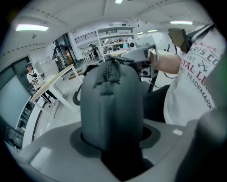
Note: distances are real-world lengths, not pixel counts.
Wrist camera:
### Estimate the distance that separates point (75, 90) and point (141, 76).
The Euclidean distance from point (75, 90) to point (141, 76) measures 69.4 inches.

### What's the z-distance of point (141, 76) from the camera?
Point (141, 76) has a depth from the camera of 6.7 inches.

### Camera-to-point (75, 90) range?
From where the picture was taken, point (75, 90) is about 54.6 inches away.

